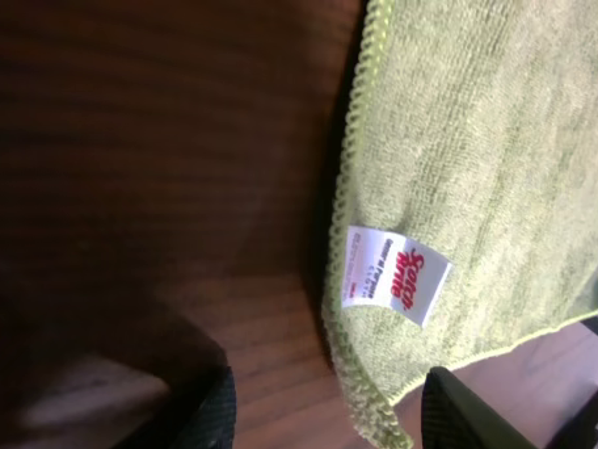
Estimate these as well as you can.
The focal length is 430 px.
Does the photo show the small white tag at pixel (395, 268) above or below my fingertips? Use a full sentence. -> The small white tag at pixel (395, 268) appears above the fingertips in the photo.
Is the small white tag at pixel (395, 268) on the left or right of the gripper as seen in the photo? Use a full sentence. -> Horizontally, the small white tag at pixel (395, 268) is offset from the gripper to the right.
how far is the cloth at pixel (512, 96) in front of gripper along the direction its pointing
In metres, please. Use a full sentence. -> Along the tool axis, the cloth at pixel (512, 96) sits beyond the tool tip by 0.078 m.
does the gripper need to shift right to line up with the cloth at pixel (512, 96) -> Yes.
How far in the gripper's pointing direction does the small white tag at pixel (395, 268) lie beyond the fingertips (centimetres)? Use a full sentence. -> Projected onto the approach axis, the distance from the fingertips to the small white tag at pixel (395, 268) comes to 3.4 cm.
